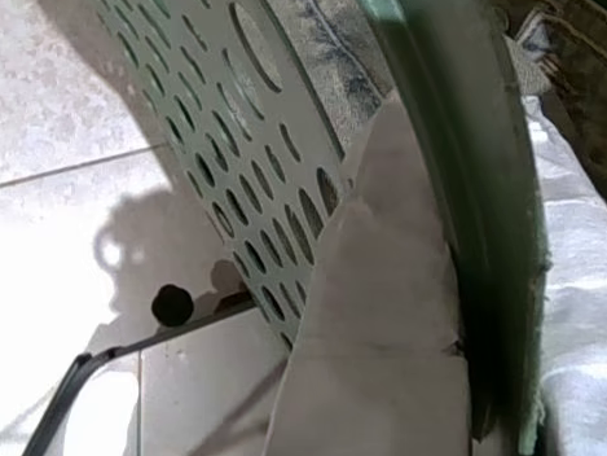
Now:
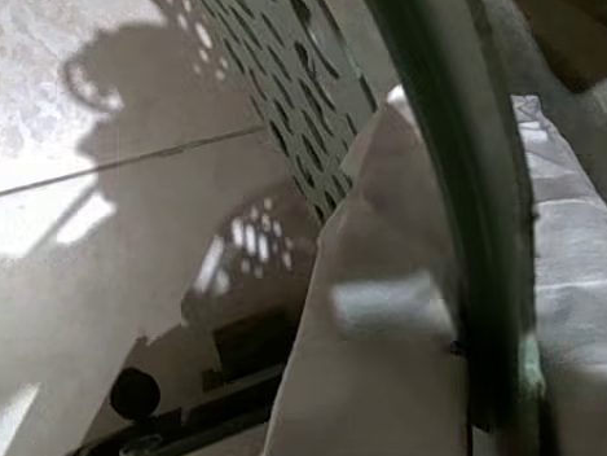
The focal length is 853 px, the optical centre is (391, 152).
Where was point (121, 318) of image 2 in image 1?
[155, 283]
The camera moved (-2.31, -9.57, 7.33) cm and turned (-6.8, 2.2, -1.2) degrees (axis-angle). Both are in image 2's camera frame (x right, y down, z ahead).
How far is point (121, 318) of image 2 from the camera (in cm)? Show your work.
Match in image 1: (155, 283)
Lens distortion: small
With the camera's turn undone = (155, 283) rotated by (6.8, -2.2, 1.2) degrees = (120, 176)
Shift in y = 176 - 318 = -142 px
Pixels from centre = 176 - 152 = 24 px
Depth = (focal length · move down - pixels from centre · move ahead) / shift = (853 · (-9.57) - 24 · 7.33) / (-142) = (-8163.21 - 175.92) / (-142) = -8339.13 / (-142) = 58.7 cm
